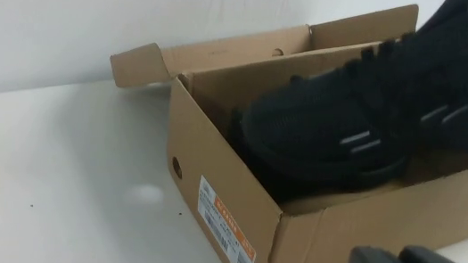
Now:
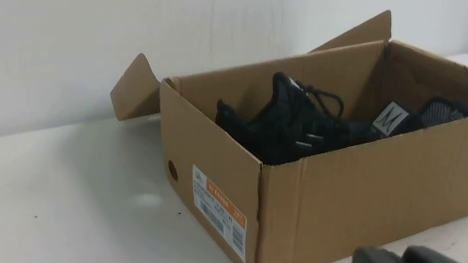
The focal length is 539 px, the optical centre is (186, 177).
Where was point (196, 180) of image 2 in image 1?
[203, 191]
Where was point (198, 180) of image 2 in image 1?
[205, 192]
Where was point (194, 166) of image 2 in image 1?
[203, 177]
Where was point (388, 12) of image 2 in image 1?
[415, 6]
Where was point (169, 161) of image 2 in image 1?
[174, 158]
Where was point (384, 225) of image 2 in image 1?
hidden
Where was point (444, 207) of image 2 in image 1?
[442, 237]
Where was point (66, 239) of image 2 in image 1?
[66, 237]
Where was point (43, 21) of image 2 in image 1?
out of view
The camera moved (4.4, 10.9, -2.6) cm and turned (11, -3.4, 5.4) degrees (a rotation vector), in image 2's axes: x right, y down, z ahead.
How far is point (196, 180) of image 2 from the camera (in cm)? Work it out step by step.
Match in image 1: (203, 191)
Lens distortion: small
Without the rotation = (203, 191) rotated by (-11, 3.4, -5.4) degrees = (242, 293)
Disparity in y = 293 − 180 = 113 px
Pixels from centre = 293 − 177 = 116 px
Depth = (focal length × move down − pixels from centre × move ahead) / disparity = (539 × 10.9 − 116 × (-2.6)) / 113 = (5875.1 − (-301.6)) / 113 = 6176.7 / 113 = 54.7 cm
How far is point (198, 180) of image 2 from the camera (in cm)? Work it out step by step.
Match in image 1: (205, 192)
Lens distortion: small
Without the rotation = (205, 192) rotated by (-11, 3.4, -5.4) degrees = (244, 294)
Disparity in y = 294 − 180 = 114 px
Pixels from centre = 294 − 177 = 117 px
Depth = (focal length × move down − pixels from centre × move ahead) / disparity = (539 × 10.9 − 117 × (-2.6)) / 114 = (5875.1 − (-304.2)) / 114 = 6179.3 / 114 = 54.2 cm
